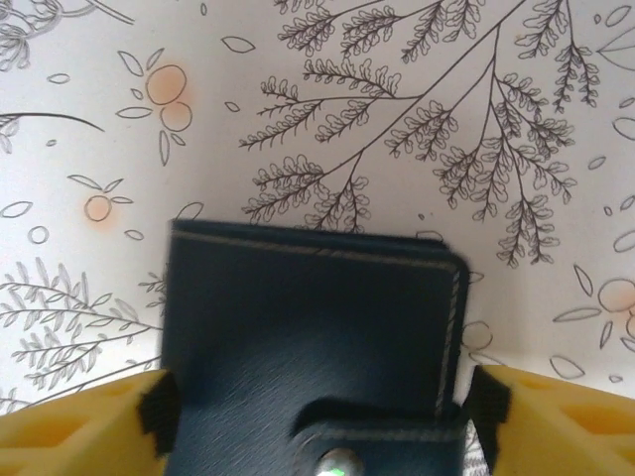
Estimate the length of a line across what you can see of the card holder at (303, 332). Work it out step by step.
True span ~ 7.3 cm
Edges: (163, 347), (457, 355)
Apparent span = sqrt((457 - 163)**2 + (355 - 347)**2) = 294 px
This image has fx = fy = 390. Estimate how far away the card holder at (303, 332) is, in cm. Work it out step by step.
Depth = focal length * true span / apparent span = 390 * 7.3 / 294 = 9.7 cm
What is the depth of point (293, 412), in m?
0.091
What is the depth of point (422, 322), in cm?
8.7
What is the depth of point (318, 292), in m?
0.090
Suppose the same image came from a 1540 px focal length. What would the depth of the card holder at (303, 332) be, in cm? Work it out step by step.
Depth = focal length * true span / apparent span = 1540 * 7.3 / 294 = 38.2 cm
